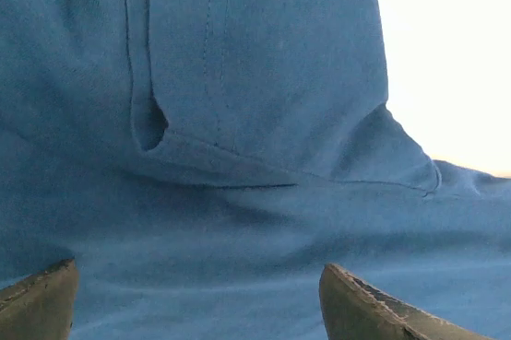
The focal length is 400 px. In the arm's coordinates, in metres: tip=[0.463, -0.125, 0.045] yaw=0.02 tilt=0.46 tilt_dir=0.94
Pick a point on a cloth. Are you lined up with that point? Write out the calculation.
Cloth: pixel (136, 125)
Going straight down, the gripper lands at: (184, 234)
Offset right in the image ≈ -0.018 m
Offset up in the image ≈ 0.053 m
Image right, in the arm's axes = (cos(yaw), sin(yaw)) = (cos(0.02), sin(0.02)) = (1.000, 0.020)
Image up, in the arm's axes = (-sin(yaw), cos(yaw)) = (-0.020, 1.000)
Move = offset right × image right + offset up × image up = -0.018 × (1.000, 0.020) + 0.053 × (-0.020, 1.000) = (-0.019, 0.053) m
Target = tip + move = (0.463, -0.125) + (-0.019, 0.053) = (0.444, -0.072) m
Length of the move = √((-0.019)² + 0.053²) = 0.056 m
Lined up (within 0.02 m)? 0.056 ≥ 0.02, so no
